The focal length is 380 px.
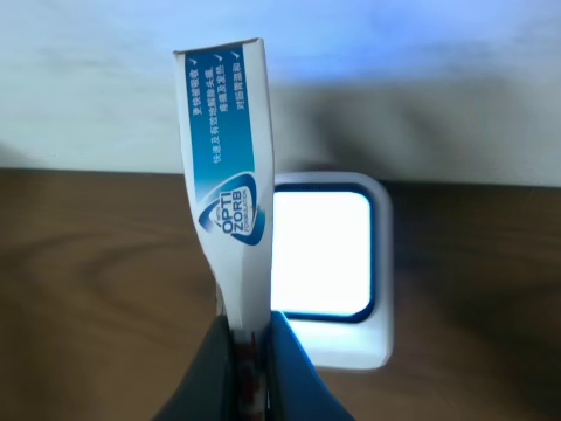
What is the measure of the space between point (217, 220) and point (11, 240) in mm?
377

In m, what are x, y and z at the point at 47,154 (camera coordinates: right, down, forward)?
(-0.235, -0.056, 0.359)

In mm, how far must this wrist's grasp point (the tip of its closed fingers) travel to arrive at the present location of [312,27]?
175

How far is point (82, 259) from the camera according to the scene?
339 mm

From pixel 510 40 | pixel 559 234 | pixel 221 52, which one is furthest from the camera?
pixel 559 234

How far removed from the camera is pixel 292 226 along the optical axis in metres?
0.243

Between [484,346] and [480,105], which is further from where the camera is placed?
[484,346]

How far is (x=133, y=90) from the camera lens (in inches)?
10.29

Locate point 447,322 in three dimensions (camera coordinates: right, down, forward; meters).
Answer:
(0.121, 0.082, 0.290)

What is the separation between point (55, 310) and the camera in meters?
0.320

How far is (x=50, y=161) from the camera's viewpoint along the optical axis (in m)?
0.374

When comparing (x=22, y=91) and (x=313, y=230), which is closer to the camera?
(x=313, y=230)

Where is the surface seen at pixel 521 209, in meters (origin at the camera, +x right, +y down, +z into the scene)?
(0.190, -0.001, 0.319)

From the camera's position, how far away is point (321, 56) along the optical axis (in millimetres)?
222

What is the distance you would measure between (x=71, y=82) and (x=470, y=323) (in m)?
0.337

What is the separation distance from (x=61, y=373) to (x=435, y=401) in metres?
0.288

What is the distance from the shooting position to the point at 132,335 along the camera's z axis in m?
0.305

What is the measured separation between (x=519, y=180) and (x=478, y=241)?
0.058 m

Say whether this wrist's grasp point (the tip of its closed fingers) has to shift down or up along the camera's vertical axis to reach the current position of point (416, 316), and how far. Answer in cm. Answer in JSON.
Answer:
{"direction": "down", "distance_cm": 4.4}

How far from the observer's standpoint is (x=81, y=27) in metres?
0.215

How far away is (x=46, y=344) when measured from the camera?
1.011 feet

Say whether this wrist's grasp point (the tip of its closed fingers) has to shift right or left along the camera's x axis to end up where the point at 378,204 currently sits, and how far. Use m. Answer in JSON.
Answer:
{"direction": "right", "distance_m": 0.068}

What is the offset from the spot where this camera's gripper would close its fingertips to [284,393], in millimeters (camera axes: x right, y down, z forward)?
(11, -5, -34)

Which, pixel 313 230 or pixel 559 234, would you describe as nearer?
pixel 313 230

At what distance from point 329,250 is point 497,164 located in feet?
0.513

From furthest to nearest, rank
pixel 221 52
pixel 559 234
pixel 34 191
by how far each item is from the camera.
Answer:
pixel 34 191 → pixel 559 234 → pixel 221 52

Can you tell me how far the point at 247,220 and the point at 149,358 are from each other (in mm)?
265
